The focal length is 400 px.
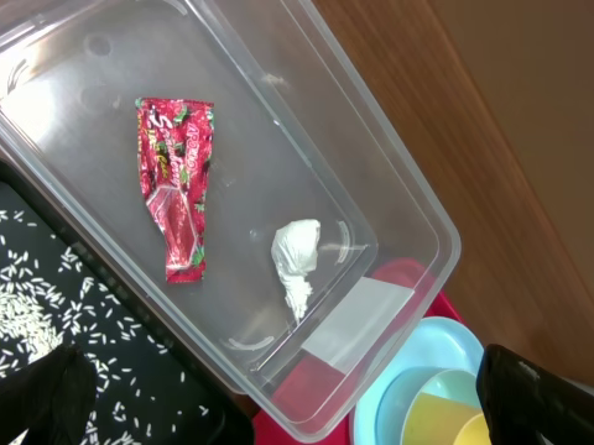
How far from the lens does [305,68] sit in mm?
297

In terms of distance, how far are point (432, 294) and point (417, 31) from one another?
30.8cm

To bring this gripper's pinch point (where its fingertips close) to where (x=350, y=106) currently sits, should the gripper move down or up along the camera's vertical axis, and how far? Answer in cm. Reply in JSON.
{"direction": "up", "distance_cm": 11.6}

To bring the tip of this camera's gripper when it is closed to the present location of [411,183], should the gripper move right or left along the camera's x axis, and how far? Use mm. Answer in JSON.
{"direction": "right", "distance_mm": 87}

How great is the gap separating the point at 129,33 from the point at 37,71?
71 millimetres

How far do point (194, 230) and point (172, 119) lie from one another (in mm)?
84

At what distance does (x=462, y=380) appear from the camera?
37.0cm

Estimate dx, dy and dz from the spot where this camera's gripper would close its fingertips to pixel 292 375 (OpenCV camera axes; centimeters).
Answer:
(0.0, 8.8, 22.5)

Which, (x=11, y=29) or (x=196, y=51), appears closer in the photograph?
(x=11, y=29)

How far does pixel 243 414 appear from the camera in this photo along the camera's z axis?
0.304 metres

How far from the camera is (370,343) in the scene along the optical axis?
0.278 m

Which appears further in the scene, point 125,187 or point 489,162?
point 489,162

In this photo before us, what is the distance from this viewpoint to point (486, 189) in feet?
1.594

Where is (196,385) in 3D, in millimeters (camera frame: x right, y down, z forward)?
(-78, 125, 306)

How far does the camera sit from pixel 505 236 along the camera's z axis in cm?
49.7

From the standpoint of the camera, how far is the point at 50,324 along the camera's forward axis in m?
0.262

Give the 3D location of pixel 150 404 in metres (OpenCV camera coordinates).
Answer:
(-0.108, 0.134, 0.290)

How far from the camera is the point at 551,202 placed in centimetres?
52.7

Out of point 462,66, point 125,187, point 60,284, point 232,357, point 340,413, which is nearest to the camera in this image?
point 340,413

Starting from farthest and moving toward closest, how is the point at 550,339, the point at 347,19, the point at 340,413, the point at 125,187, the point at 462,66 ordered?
the point at 550,339 > the point at 462,66 > the point at 347,19 > the point at 125,187 > the point at 340,413

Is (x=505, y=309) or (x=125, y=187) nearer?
(x=125, y=187)

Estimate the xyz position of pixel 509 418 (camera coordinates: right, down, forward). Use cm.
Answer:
(4.4, 4.1, 8.3)

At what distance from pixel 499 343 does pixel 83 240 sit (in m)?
0.461

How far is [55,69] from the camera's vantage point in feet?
0.902

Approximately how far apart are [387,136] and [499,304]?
12.43 inches

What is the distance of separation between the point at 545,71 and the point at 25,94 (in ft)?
1.926

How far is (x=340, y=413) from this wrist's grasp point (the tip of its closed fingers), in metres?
0.173
